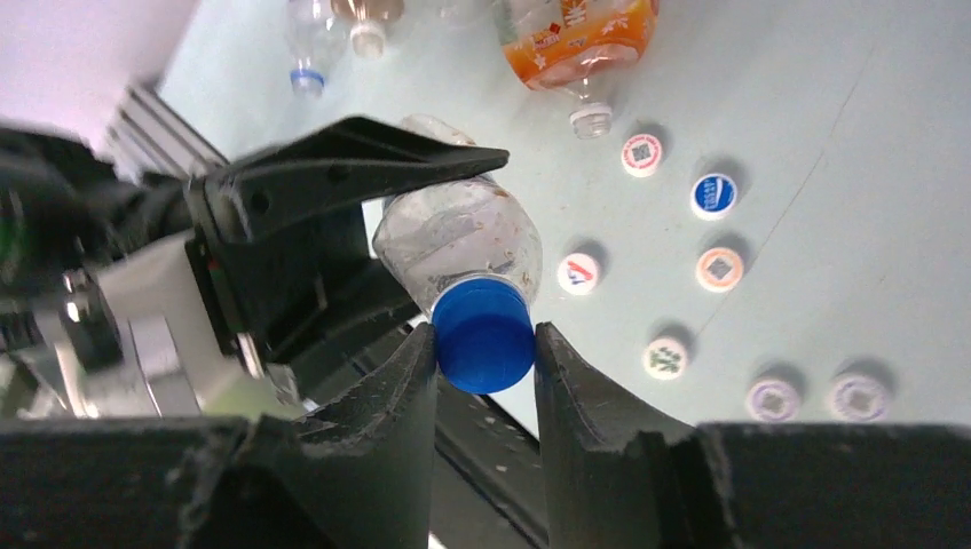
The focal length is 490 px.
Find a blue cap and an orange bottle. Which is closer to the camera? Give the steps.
Blue cap: at (480, 315), depth ≈ 13.7 cm
Orange bottle: at (571, 40), depth ≈ 35.8 cm
Depths: 13.7 < 35.8
Answer: blue cap
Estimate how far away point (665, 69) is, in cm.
36.3
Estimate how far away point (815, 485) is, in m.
0.032
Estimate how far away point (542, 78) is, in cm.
36.9
